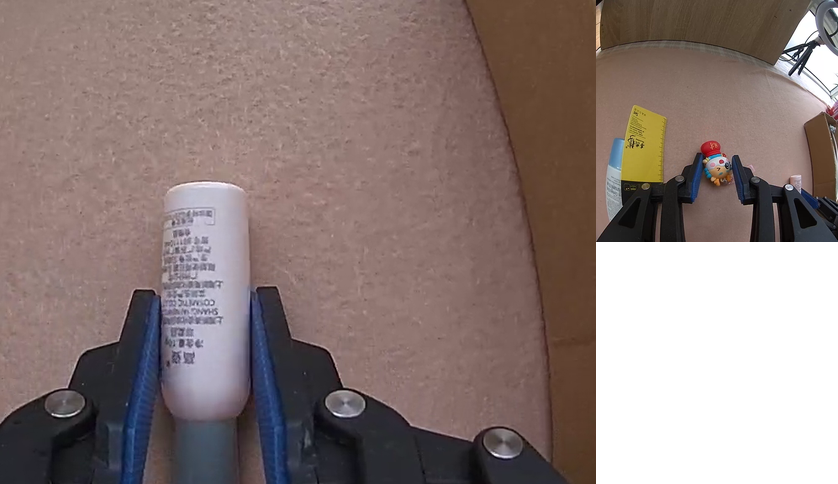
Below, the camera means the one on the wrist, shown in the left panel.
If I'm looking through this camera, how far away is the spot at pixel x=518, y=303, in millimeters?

133 millimeters, roughly.

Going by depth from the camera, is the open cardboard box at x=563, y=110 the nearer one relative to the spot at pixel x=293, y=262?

Yep

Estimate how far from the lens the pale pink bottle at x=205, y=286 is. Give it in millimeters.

About 109 millimeters from the camera.

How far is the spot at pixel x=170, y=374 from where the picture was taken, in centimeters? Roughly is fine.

Maybe 11 centimeters.

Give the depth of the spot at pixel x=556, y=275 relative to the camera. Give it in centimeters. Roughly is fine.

It's roughly 12 centimeters from the lens.

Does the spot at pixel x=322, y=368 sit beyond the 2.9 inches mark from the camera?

Yep

